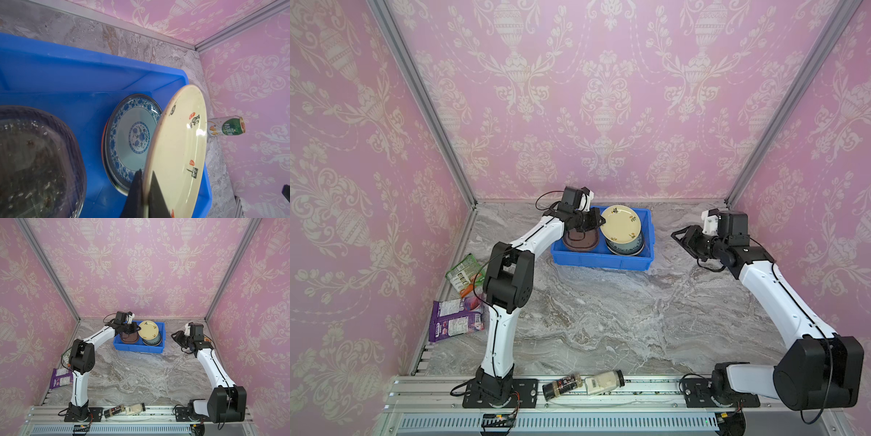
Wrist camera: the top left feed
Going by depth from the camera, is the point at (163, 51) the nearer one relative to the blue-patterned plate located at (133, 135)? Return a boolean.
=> False
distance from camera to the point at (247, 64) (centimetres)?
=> It's about 50.6 centimetres away.
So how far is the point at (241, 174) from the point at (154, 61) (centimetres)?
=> I'd say 66.1 centimetres.
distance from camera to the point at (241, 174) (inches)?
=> Around 23.5 inches.
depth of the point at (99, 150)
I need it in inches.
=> It's roughly 7.9 inches from the lens.
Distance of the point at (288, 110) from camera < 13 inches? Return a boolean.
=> False
